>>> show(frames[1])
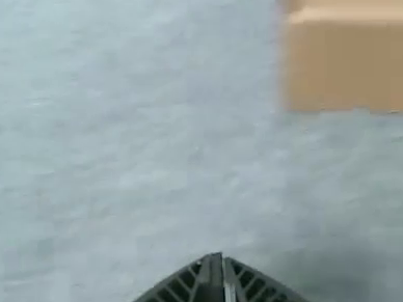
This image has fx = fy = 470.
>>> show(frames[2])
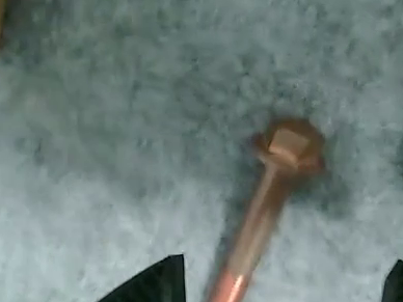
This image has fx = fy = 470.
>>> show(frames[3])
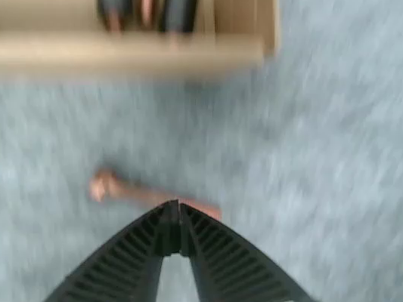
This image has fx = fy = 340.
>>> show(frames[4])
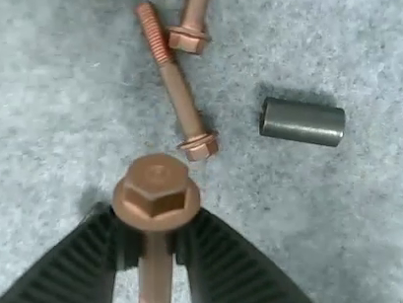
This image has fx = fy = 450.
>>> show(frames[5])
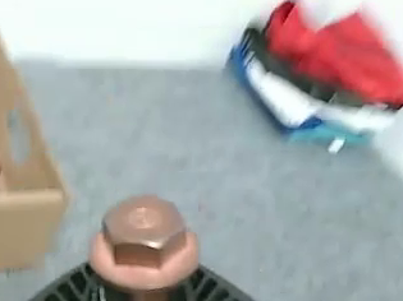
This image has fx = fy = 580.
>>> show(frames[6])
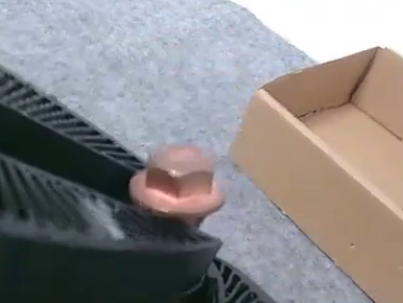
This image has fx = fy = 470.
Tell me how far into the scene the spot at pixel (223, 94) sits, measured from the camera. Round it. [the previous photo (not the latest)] 0.64m.
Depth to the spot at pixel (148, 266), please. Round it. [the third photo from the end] 0.12m.
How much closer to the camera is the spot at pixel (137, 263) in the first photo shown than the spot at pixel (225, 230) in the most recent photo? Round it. 0.13m.
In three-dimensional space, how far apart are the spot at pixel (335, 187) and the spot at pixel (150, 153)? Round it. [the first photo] 0.09m.
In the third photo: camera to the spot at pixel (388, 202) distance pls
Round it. 0.18m.
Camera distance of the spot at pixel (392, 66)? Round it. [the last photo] 0.46m.
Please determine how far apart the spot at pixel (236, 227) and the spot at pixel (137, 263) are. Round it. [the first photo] 0.04m.
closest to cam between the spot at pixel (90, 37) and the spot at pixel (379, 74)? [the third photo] The spot at pixel (90, 37).
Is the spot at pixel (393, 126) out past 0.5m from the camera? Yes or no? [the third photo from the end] No.
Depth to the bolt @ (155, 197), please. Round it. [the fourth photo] 0.11m.
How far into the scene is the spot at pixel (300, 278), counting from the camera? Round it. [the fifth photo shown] 0.50m.
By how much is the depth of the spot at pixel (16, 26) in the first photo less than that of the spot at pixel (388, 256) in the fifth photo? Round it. 0.35m.
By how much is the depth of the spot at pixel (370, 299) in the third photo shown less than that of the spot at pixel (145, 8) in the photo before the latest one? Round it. 0.44m.
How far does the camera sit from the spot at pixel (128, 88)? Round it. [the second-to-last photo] 0.57m.
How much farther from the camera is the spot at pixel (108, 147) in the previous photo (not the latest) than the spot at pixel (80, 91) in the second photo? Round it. 0.35m.
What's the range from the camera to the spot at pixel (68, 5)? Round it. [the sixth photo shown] 0.46m.
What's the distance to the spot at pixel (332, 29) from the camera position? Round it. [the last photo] 0.52m.
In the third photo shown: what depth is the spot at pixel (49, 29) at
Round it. 0.13m.
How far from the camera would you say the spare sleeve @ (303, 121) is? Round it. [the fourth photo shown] 0.18m.
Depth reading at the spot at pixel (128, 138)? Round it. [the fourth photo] 0.20m.
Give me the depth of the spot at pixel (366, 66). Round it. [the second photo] 0.13m.
